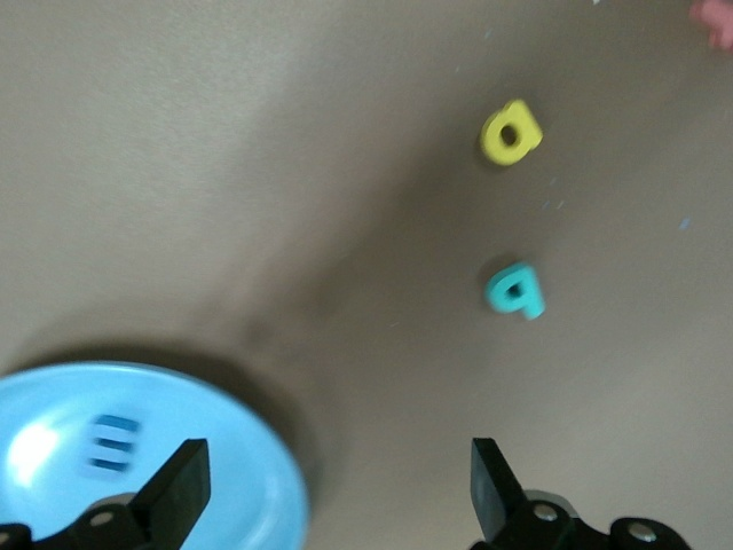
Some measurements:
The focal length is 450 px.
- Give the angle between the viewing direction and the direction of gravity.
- 20 deg.
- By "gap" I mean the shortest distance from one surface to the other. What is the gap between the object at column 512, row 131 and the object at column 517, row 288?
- 5 centimetres.
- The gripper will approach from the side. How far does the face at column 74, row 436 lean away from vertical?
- 88 deg.
